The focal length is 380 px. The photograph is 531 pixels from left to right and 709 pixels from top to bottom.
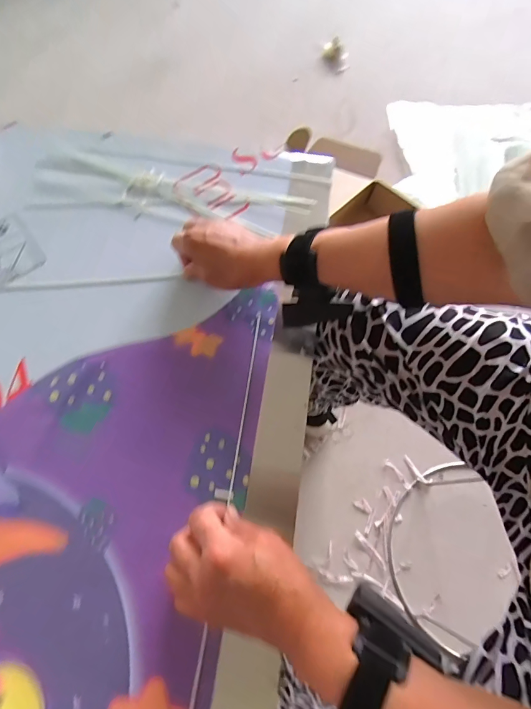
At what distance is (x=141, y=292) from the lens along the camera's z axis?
1.435 feet

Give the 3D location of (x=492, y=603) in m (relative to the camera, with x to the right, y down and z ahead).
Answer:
(0.424, 0.465, 0.709)

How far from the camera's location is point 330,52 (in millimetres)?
1298

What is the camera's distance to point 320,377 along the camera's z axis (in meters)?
0.504

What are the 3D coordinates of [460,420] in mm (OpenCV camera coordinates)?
(189, 64, 367)

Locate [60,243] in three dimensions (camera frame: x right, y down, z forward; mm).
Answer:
(-249, -135, 462)

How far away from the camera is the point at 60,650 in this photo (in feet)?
1.011

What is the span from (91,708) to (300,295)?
37.9 cm

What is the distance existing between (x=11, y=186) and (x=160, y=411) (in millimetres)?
370

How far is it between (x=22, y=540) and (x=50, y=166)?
1.479 feet

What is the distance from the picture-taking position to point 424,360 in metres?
0.369

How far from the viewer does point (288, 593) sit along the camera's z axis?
26.6 centimetres

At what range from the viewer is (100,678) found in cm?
30.0

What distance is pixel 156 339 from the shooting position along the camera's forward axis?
41.3cm

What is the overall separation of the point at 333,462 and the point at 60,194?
0.687m

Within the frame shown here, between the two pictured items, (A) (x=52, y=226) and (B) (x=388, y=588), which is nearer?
(A) (x=52, y=226)

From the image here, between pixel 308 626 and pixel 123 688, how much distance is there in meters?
0.167

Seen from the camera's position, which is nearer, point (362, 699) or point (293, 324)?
point (362, 699)

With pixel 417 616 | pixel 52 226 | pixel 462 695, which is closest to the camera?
pixel 462 695

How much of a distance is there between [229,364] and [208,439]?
0.079m

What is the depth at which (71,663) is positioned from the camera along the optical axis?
0.305m

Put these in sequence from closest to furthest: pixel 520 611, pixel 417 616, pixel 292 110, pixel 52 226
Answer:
pixel 520 611 → pixel 52 226 → pixel 417 616 → pixel 292 110

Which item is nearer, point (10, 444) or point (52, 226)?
point (10, 444)
